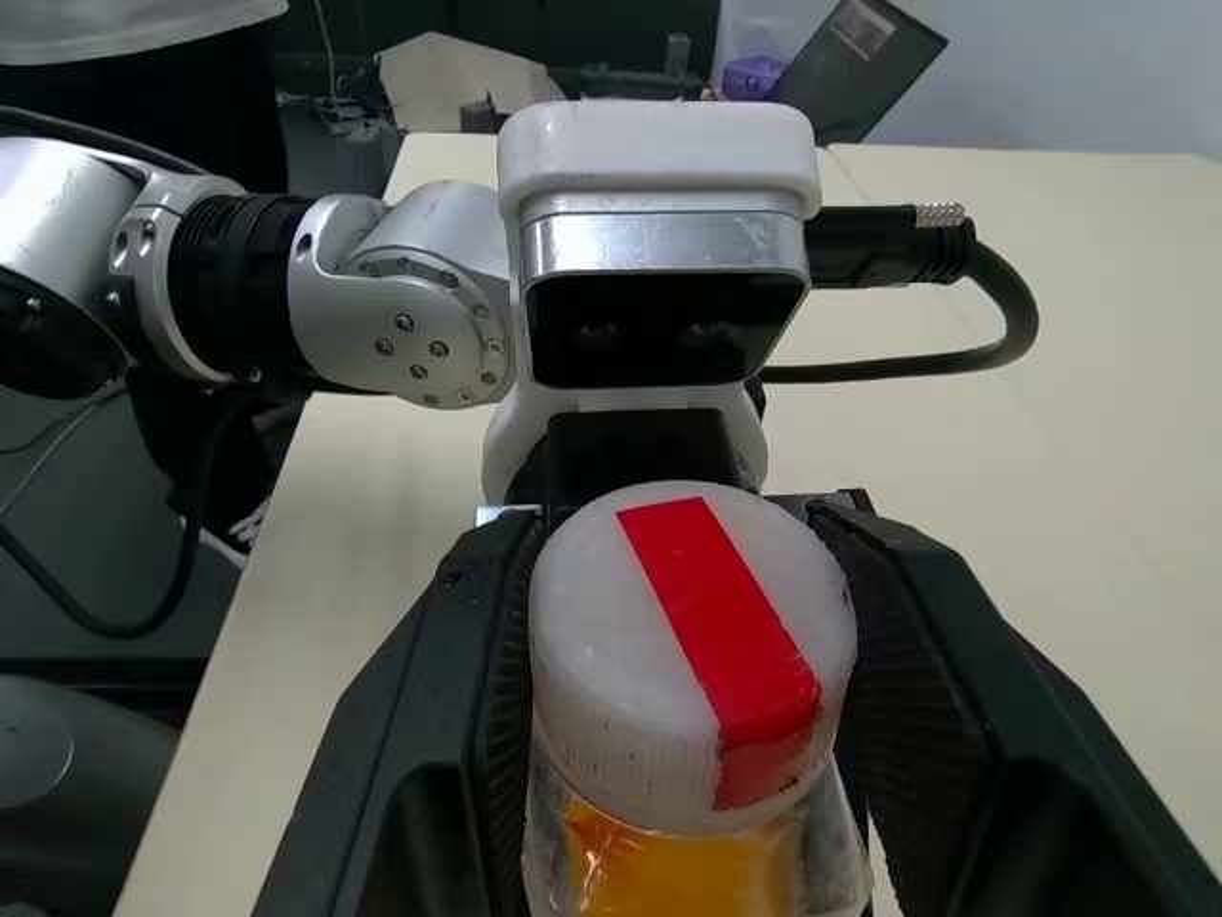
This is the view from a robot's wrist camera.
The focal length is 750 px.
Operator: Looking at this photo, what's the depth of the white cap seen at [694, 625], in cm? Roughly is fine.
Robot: approximately 8 centimetres
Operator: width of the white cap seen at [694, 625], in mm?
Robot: approximately 34 millimetres
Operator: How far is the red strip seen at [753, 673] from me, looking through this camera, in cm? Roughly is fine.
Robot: approximately 7 centimetres
